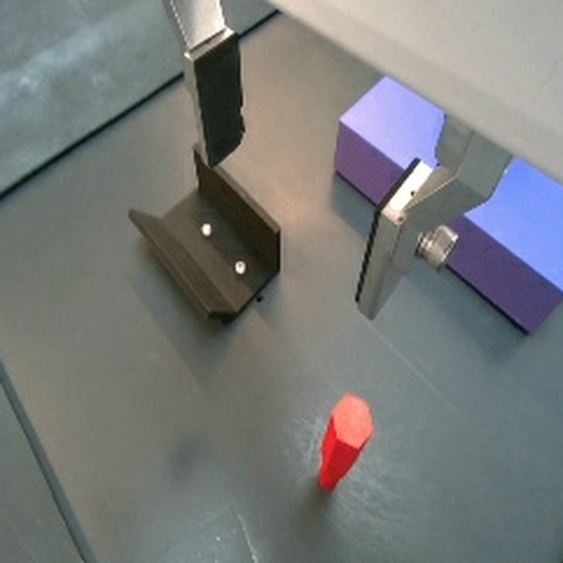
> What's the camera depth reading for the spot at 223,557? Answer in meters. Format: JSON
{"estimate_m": 0.253}
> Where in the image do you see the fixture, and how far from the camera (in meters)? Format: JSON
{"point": [209, 246], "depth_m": 0.362}
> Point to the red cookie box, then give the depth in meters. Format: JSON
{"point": null, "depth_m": null}
